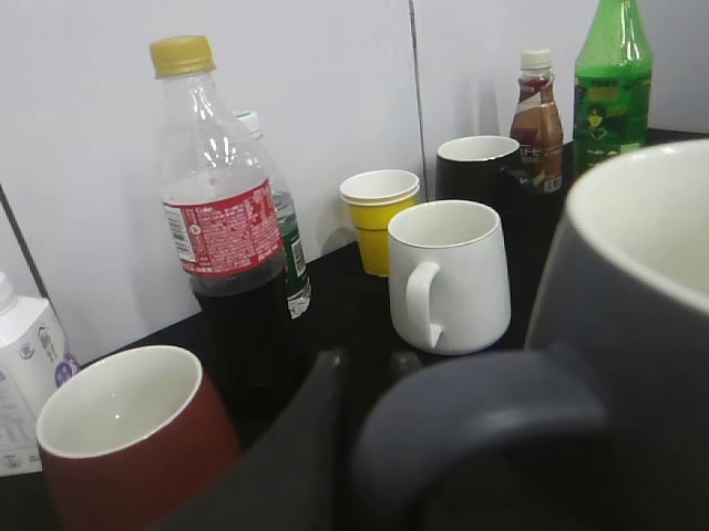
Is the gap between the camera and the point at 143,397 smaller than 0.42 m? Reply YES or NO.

YES

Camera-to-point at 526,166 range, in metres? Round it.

approximately 0.57 m

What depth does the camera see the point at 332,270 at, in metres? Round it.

approximately 0.50 m

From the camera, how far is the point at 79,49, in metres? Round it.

approximately 0.36 m

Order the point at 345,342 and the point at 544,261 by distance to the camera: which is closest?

the point at 345,342

